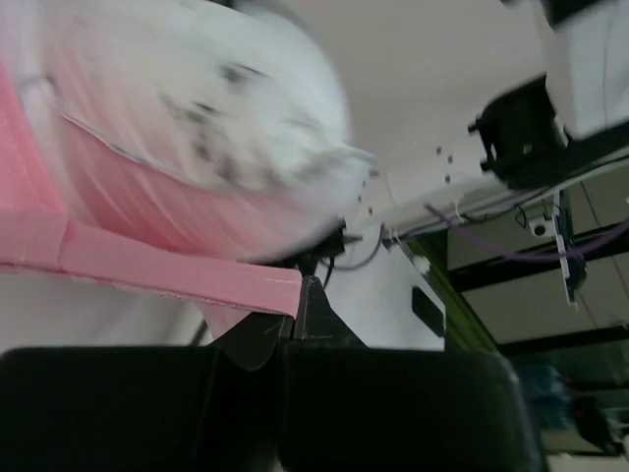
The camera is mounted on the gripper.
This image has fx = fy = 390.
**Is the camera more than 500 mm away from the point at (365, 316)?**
yes

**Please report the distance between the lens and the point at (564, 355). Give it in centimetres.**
Depth: 366.6 cm.

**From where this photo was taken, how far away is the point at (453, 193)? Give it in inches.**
Looks like 18.0 in.

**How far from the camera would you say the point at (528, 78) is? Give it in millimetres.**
612 mm, roughly.

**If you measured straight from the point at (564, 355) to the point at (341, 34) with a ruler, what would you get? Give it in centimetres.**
About 409.1 cm apart.

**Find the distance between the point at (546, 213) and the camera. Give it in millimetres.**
712 mm, roughly.

